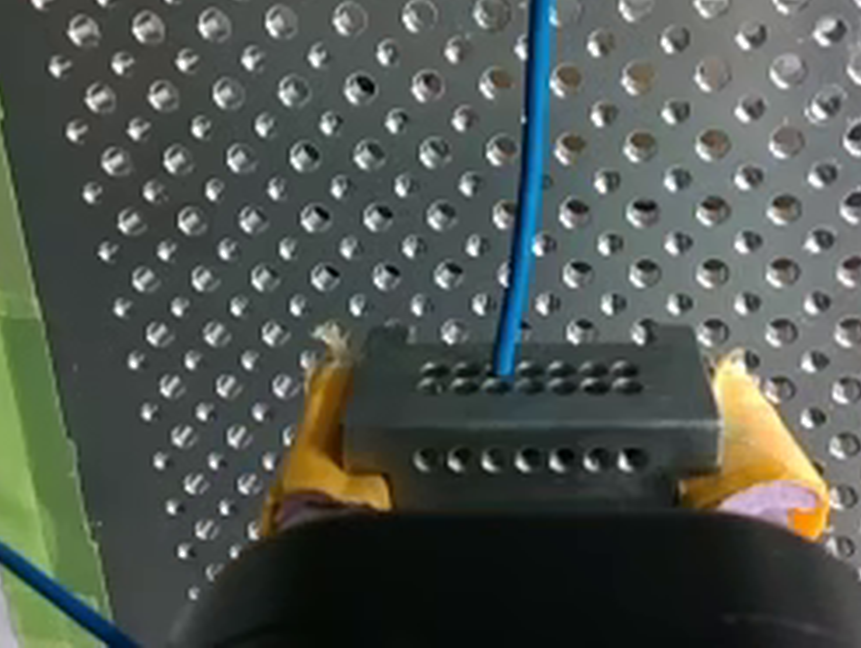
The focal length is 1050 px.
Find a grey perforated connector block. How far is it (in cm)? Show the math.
Pixel: (575, 436)
Edge pixels: (344, 422), (715, 417)
Size in the image = √((715 − 344)² + (422 − 417)²) = 371 px
Physical size ≈ 4.0 cm
Depth = focal length × physical size ÷ size in the image = 1050 × 4.0 ÷ 371 = 11.3 cm
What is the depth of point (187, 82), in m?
0.310
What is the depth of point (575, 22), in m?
0.288
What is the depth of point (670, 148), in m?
0.300
